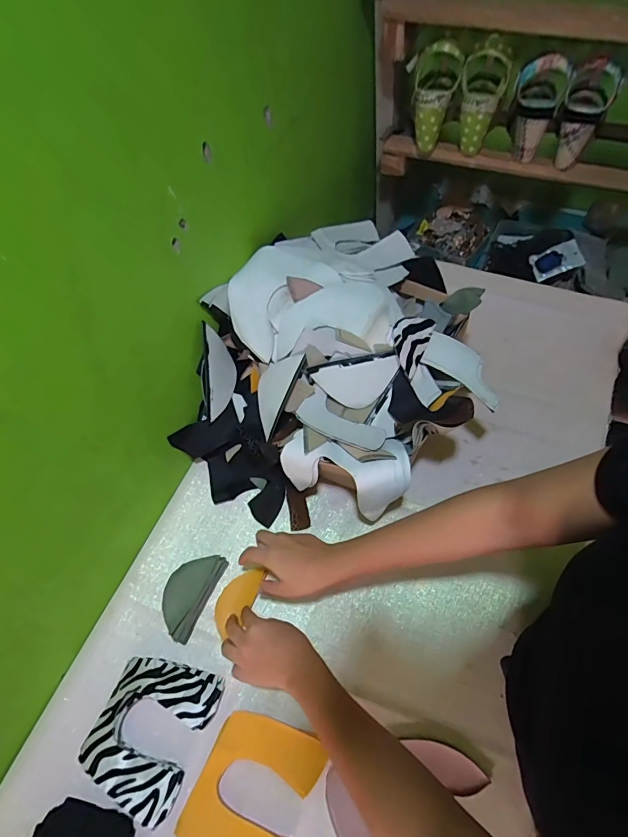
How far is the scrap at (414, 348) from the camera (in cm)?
55.2
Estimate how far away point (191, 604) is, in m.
0.544
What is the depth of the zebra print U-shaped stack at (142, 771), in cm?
49.1
